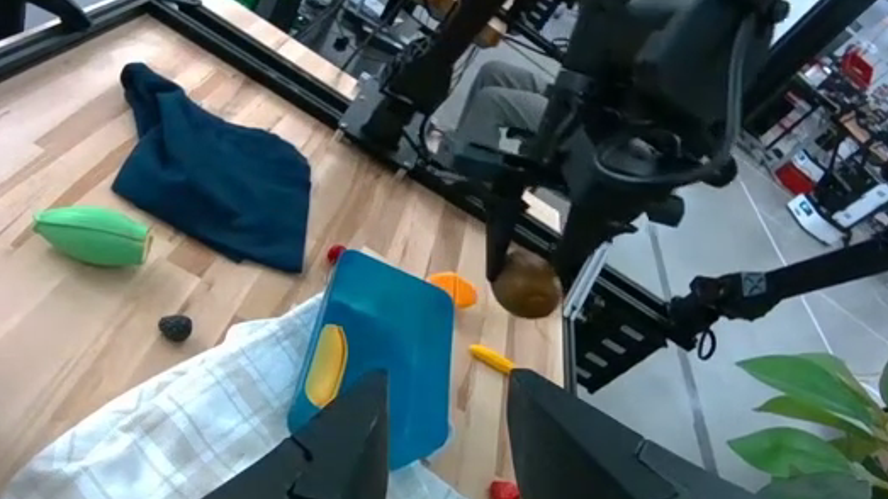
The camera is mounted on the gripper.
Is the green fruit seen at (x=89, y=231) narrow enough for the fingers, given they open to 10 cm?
yes
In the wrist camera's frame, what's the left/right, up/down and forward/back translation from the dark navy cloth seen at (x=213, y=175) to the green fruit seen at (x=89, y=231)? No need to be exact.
6 cm to the left, 8 cm down, 14 cm back
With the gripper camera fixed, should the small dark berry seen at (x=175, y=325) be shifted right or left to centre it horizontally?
right
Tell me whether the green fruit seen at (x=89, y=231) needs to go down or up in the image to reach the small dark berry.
down
